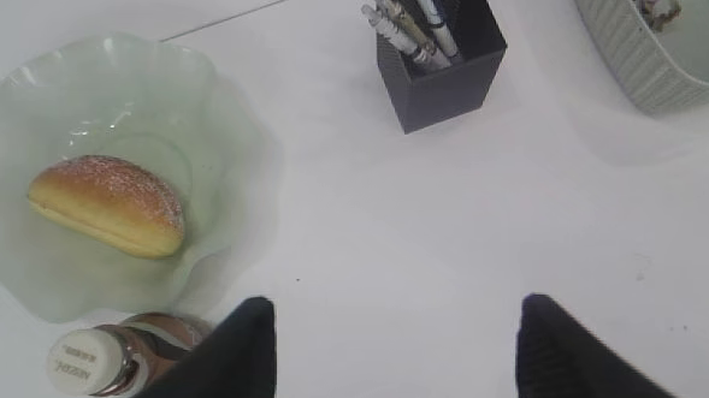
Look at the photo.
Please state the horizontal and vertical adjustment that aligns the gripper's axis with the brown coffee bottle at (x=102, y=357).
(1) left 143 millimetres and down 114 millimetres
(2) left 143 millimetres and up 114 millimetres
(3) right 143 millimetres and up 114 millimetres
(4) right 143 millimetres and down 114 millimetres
1

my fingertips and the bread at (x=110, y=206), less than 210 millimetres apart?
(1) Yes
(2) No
2

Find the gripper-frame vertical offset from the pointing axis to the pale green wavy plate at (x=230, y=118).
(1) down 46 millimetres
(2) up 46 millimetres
1

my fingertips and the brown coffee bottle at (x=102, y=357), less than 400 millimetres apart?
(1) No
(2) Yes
2

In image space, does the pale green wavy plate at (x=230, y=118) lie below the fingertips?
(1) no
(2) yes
1

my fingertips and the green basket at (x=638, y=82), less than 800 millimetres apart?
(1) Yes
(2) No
1

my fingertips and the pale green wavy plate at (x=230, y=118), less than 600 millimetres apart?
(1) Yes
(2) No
1

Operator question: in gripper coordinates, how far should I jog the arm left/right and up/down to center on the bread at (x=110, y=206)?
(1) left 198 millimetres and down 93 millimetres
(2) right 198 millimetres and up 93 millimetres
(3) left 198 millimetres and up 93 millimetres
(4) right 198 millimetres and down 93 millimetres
1

